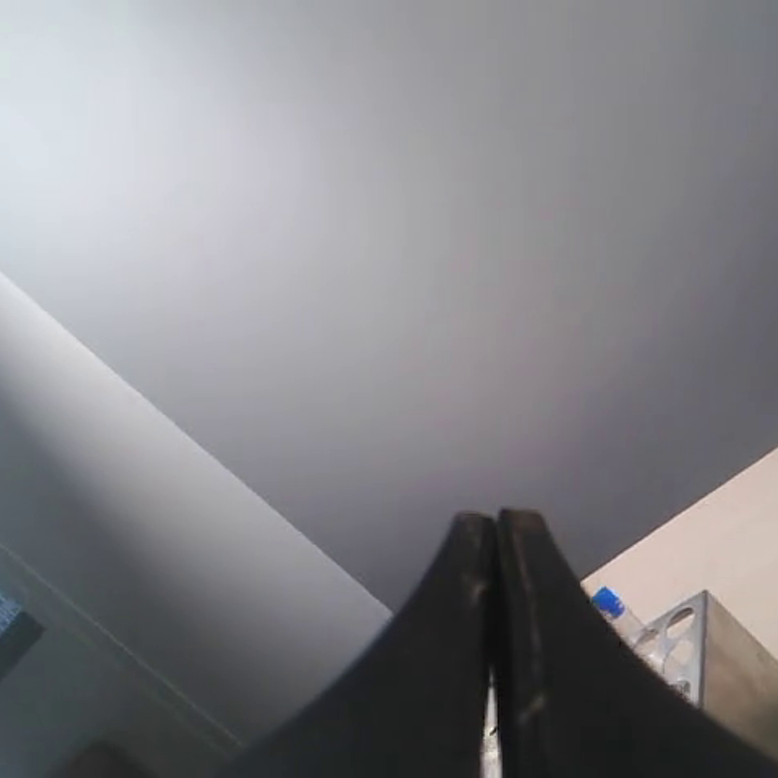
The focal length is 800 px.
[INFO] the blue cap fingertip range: 0.351 meters
